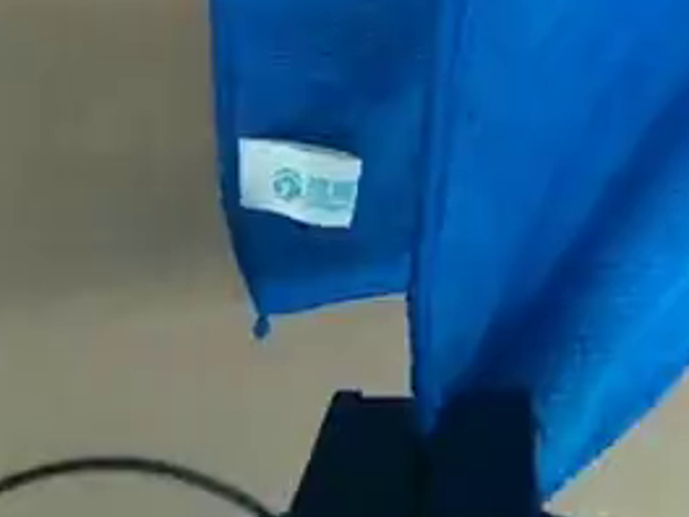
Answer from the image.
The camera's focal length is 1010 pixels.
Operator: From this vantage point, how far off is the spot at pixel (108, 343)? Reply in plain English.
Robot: 0.321 meters or so.
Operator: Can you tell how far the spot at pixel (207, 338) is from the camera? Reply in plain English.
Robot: Close to 0.322 meters.
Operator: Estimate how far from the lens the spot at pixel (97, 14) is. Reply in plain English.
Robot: 0.265 meters or so.
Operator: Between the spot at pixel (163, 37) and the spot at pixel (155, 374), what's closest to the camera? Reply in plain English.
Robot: The spot at pixel (163, 37), it seems.
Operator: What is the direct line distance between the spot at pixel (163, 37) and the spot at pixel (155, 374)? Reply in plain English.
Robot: About 0.110 meters, straight-line.
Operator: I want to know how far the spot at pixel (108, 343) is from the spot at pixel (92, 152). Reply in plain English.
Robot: Roughly 0.064 meters in a straight line.
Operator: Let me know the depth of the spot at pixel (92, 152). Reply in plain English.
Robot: Roughly 0.286 meters.
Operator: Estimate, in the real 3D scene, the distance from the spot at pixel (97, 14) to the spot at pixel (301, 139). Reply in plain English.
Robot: approx 0.062 meters
